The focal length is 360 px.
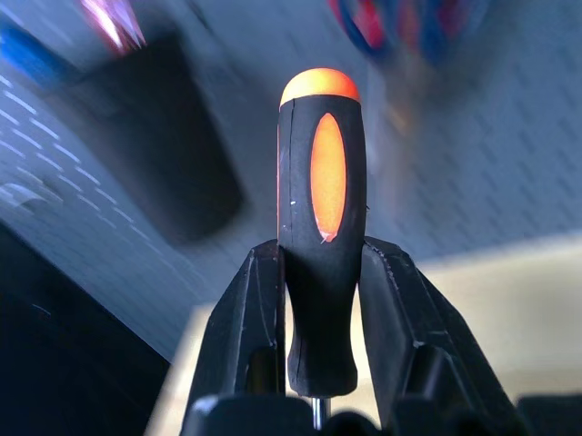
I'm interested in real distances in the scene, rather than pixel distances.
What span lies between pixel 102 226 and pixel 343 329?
329mm

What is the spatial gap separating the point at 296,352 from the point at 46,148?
0.299 meters

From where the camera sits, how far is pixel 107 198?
0.329 metres

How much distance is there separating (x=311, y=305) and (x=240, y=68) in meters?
0.189

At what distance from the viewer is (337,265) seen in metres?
0.093

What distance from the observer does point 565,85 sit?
21.5 cm

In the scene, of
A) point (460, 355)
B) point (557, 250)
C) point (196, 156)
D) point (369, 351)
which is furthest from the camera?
point (557, 250)

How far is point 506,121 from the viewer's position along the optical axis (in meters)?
0.235

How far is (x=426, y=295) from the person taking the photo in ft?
0.243

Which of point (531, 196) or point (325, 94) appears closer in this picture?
point (325, 94)

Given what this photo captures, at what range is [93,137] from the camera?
18.1 centimetres

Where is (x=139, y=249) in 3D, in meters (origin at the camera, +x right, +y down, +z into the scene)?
(-0.158, 0.031, 0.376)

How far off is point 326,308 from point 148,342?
49.4 cm

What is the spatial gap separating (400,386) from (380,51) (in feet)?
0.660

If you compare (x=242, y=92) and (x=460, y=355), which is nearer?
(x=460, y=355)

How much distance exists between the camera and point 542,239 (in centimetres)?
29.2

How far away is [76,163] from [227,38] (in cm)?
17.8

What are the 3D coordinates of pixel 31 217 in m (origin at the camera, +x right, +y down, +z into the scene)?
(-0.258, -0.003, 0.353)

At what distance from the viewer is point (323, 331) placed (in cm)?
9.7

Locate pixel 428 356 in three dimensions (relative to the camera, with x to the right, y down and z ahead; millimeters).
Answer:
(25, 25, 64)

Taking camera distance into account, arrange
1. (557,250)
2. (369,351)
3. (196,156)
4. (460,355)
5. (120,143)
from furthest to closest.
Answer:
(557,250) > (196,156) > (120,143) > (369,351) > (460,355)

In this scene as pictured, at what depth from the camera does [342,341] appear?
9.9cm

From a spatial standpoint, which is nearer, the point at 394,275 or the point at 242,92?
the point at 394,275
